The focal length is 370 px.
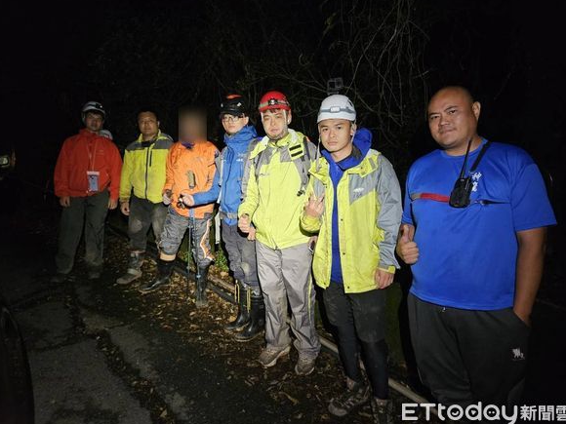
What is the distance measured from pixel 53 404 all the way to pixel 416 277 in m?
3.22

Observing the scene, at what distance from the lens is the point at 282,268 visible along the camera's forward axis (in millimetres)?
3351

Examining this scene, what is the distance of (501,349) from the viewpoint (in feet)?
6.84

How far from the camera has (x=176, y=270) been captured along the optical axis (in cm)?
583

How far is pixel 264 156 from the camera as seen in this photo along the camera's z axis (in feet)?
11.1

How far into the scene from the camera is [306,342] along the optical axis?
11.3ft

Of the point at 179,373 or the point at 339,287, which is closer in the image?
the point at 339,287

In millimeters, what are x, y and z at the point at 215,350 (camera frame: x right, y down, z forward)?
(-727, 1486, 3928)

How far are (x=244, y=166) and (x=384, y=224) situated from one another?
169cm

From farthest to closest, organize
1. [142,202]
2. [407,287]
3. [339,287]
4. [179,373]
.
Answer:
[142,202] > [407,287] > [179,373] > [339,287]

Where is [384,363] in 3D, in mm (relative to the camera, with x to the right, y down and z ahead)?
(762, 1140, 2748)

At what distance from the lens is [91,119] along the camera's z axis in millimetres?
5655

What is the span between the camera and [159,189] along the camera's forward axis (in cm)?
539

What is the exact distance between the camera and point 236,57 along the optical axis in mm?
7424

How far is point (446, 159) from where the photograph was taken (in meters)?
2.31

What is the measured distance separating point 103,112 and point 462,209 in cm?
544

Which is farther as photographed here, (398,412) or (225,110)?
(225,110)

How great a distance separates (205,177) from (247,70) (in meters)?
3.27

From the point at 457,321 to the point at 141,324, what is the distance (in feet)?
12.0

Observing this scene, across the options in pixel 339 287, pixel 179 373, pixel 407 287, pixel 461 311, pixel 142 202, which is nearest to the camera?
pixel 461 311

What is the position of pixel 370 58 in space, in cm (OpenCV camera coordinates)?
(129, -226, 539)

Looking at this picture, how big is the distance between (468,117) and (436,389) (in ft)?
5.82

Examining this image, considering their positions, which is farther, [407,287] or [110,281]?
[110,281]
